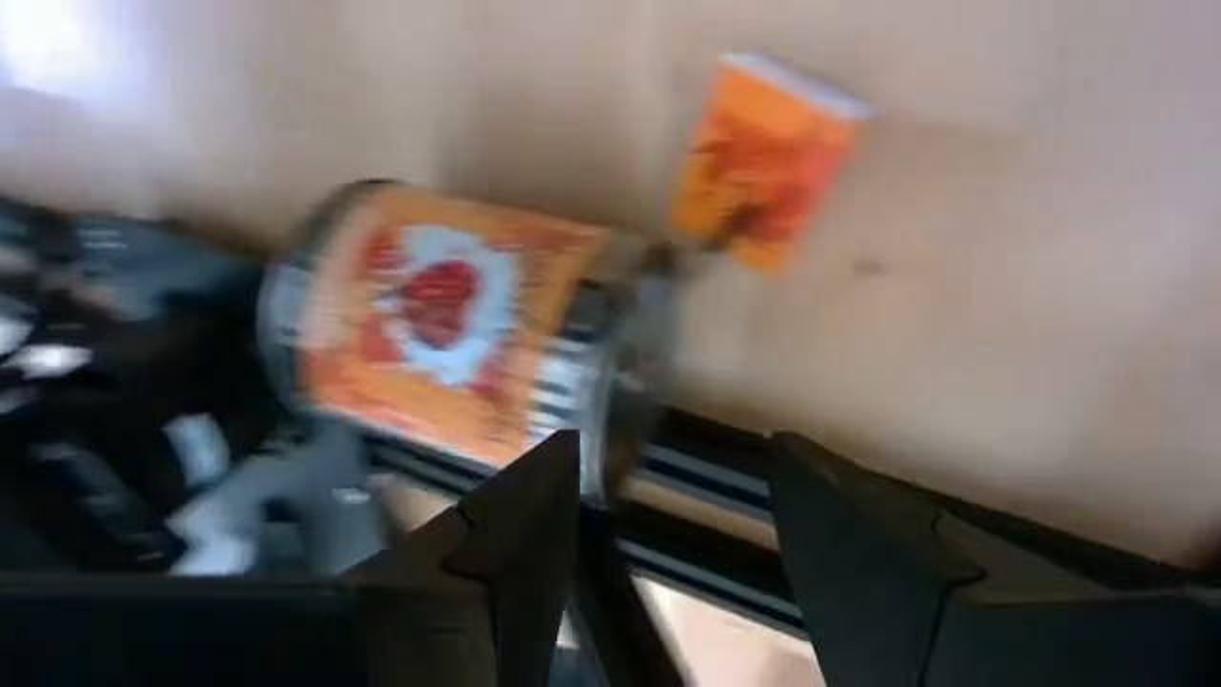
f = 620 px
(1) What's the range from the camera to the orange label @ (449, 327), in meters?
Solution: 0.145 m.
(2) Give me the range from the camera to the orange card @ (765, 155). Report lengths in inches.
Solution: 6.4 in.
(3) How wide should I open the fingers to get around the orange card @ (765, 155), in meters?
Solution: 0.038 m.
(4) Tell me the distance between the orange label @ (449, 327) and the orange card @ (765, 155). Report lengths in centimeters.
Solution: 9.2 cm.
